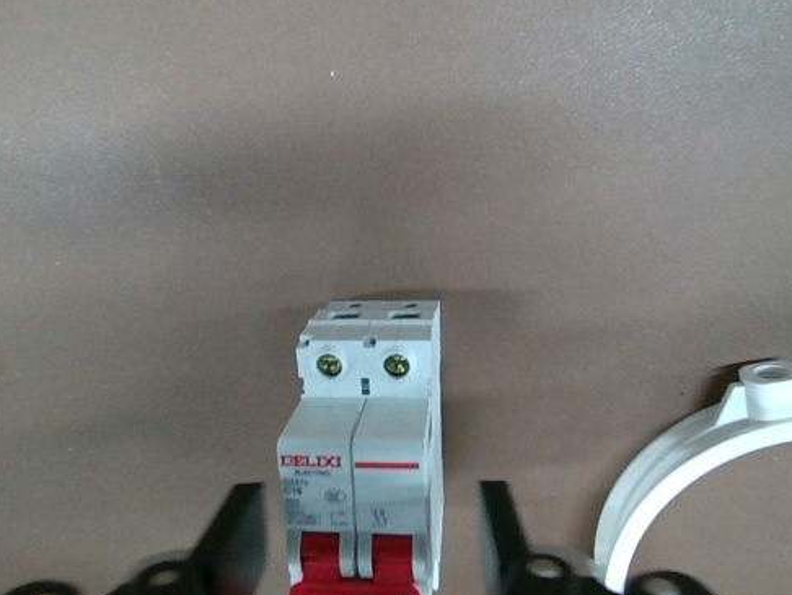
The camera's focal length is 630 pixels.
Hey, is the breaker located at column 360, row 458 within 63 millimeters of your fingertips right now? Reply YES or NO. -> YES
